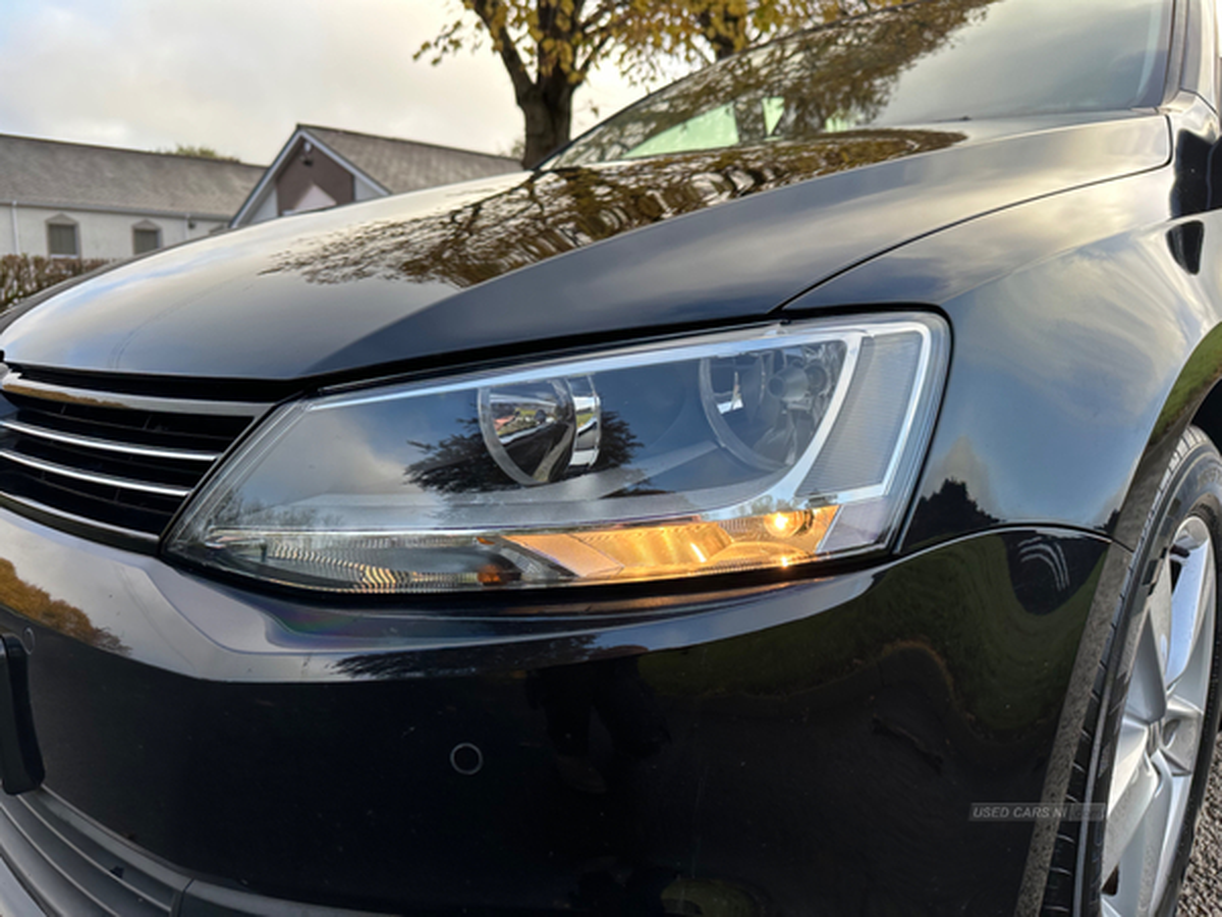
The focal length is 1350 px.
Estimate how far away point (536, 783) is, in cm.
97.1
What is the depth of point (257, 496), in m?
0.991
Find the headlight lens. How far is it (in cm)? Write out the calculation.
Location: (585, 469)
Edge pixels: (176, 530), (933, 414)
Size in the image = sqrt((933 - 176)^2 + (530 - 414)^2) = 766 px
True size ≈ 56.0 cm
Depth = focal length * true size / size in the image = 1350 * 56.0 / 766 = 98.7 cm
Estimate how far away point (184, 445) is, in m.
1.009
